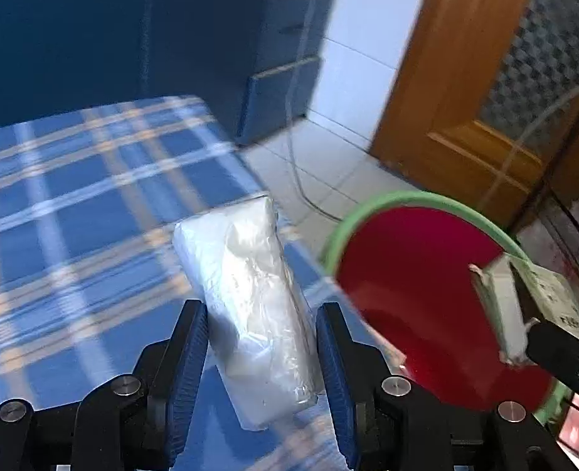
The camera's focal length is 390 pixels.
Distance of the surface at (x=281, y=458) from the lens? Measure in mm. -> 169 mm.
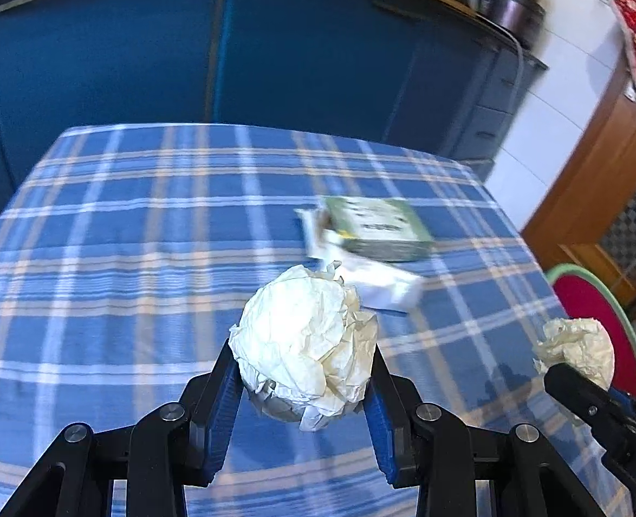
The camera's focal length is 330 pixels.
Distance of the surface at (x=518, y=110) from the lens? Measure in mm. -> 1122 mm.
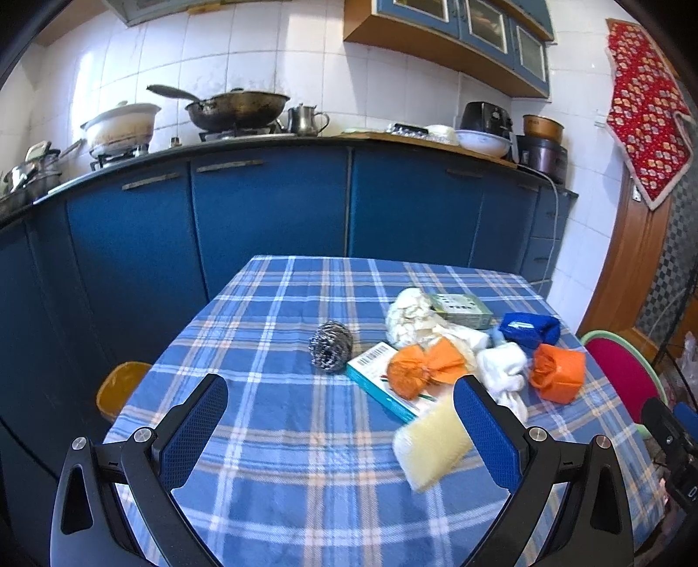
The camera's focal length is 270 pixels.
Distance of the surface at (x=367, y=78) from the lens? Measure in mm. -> 885 mm.
